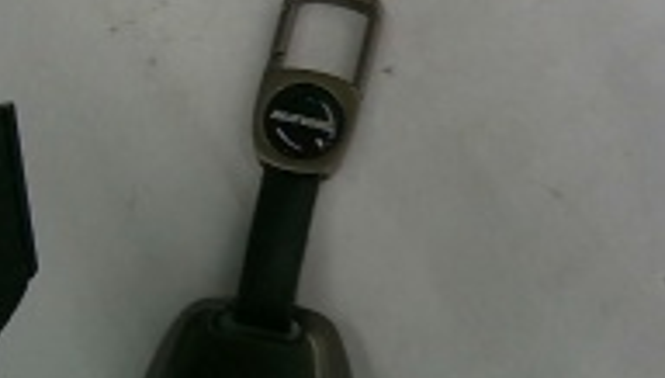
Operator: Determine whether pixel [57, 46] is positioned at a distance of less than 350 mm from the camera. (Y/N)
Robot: Y.
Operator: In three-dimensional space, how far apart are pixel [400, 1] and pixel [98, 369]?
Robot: 96 mm.
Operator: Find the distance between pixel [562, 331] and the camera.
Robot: 148 mm.
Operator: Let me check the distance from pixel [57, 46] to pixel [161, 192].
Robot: 40 mm.
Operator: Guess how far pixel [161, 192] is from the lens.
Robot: 151 mm.
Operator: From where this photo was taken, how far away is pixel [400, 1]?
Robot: 161 mm.
